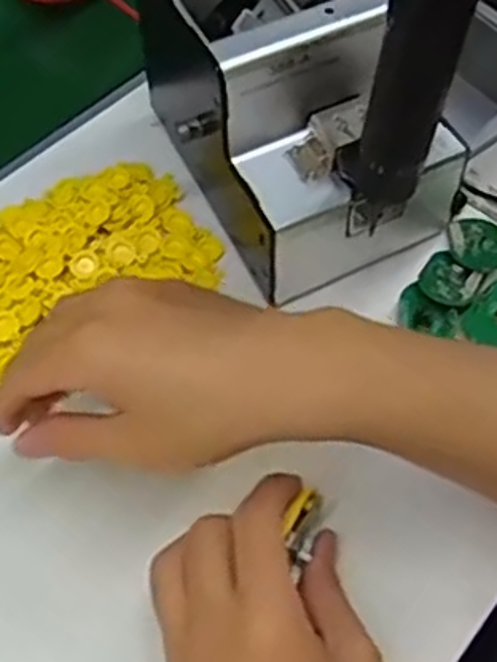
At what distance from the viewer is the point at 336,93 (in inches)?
20.27

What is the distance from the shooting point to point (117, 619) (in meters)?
0.455

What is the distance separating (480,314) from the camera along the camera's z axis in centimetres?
51.6

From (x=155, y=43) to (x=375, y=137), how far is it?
20.3 centimetres

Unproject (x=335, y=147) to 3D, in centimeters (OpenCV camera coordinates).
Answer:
(4.6, -9.8, 46.9)

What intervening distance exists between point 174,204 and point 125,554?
0.687 feet

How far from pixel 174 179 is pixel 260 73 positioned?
14.9 cm

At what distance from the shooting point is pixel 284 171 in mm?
481

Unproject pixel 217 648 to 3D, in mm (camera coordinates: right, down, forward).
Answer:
(-11, 117, 372)

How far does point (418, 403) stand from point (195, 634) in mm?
127

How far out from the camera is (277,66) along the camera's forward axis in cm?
44.5

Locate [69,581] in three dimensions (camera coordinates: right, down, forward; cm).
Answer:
(-8.5, 11.6, 46.5)

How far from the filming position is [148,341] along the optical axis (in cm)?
38.4

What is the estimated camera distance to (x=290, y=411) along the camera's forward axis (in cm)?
38.5

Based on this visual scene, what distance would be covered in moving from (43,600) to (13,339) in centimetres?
13.7

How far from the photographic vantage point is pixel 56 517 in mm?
476

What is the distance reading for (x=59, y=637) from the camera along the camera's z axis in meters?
0.454
